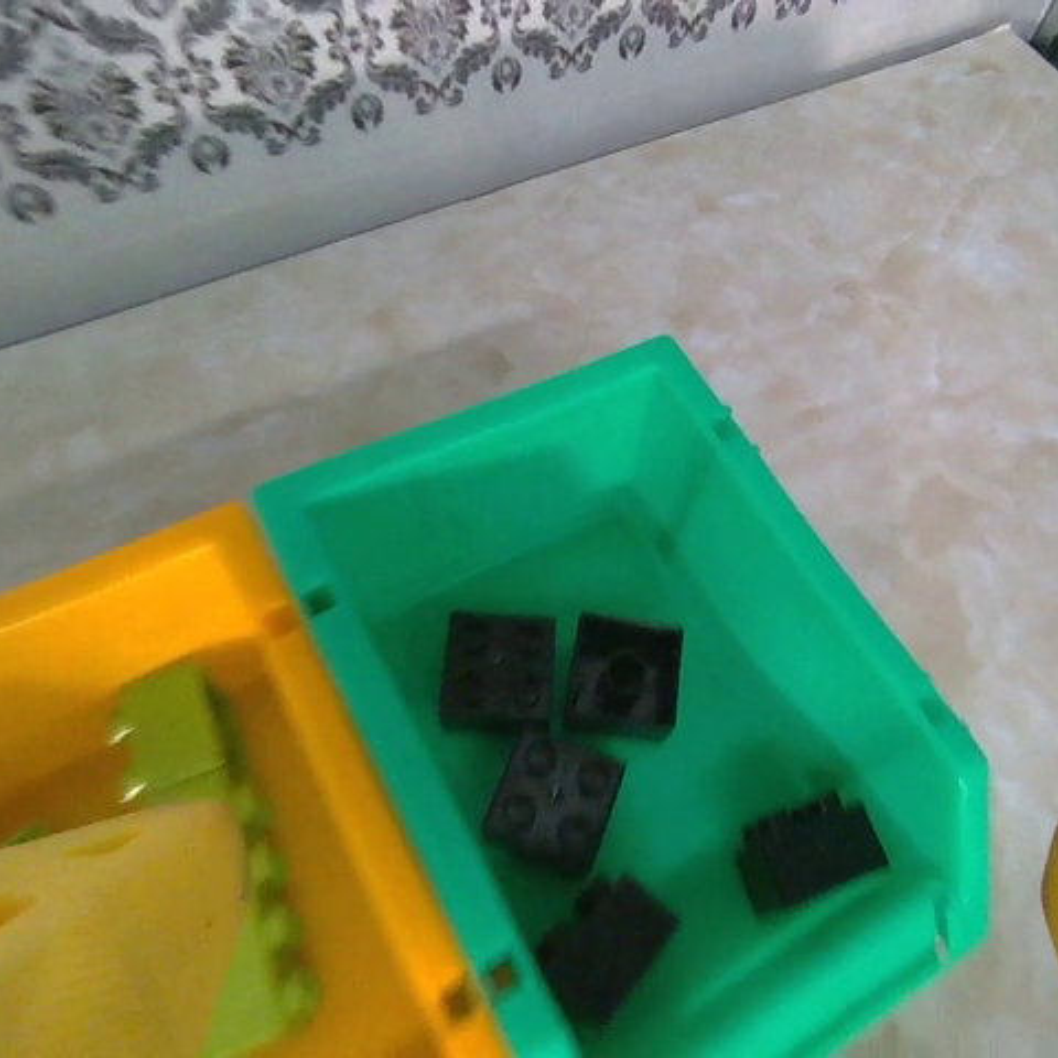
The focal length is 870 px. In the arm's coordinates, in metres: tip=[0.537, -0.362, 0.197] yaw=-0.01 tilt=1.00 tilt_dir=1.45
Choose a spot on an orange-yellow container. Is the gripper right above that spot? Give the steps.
Orange-yellow container: at (42, 655)
Going straight down, the gripper lands at: (553, 958)
Offset right in the picture ≈ -0.123 m
Offset up in the picture ≈ 0.059 m
Picture right, in the arm's axes = (cos(yaw), sin(yaw)) = (cos(-0.01), sin(-0.01)) = (1.000, -0.010)
Picture up, in the arm's axes = (-sin(yaw), cos(yaw)) = (0.010, 1.000)
Move = offset right · picture right + offset up · picture up = -0.123 · (1.000, -0.010) + 0.059 · (0.010, 1.000) = (-0.122, 0.060) m
Target = tip + move = (0.537, -0.362) + (-0.122, 0.060) = (0.415, -0.302) m
Distance to move = √((-0.122)² + 0.060²) = 0.136 m
Lined up (within 0.02 m)? 0.136 ≥ 0.02, so no
